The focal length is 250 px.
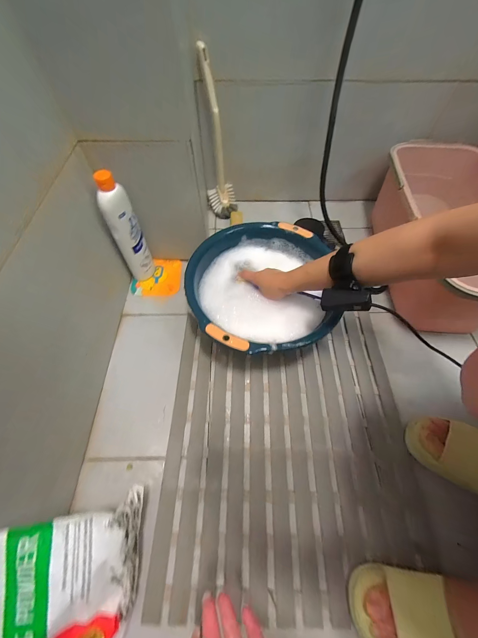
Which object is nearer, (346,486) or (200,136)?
(346,486)

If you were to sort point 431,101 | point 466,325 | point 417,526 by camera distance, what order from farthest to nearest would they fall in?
1. point 431,101
2. point 466,325
3. point 417,526

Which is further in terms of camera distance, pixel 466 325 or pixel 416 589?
pixel 466 325

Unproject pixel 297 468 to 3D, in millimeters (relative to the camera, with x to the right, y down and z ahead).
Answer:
(104, 264, 445)

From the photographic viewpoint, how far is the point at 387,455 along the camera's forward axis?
0.463 metres

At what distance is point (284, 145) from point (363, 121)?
21.7 cm

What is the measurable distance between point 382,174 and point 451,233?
2.166ft

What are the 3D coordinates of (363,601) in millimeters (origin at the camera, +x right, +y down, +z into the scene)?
(173, 393, 349)

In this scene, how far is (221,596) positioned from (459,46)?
101.5cm

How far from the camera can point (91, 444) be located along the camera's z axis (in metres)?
0.457

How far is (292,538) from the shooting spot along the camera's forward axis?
396 mm

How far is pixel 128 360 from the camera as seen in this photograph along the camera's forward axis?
0.550m

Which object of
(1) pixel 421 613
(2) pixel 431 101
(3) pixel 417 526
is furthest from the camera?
(2) pixel 431 101

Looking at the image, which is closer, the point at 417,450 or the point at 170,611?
the point at 170,611

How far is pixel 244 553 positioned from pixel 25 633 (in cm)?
27.2

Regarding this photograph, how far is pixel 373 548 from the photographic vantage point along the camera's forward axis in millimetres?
396

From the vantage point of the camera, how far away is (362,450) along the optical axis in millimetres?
463

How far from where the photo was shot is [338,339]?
22.56 inches

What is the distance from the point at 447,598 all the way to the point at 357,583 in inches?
4.24

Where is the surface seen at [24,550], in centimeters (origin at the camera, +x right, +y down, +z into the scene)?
(-24.4, 26.4, 28.6)

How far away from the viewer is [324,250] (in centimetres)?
58.4

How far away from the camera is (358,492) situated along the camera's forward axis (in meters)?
0.431

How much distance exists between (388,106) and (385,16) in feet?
0.765
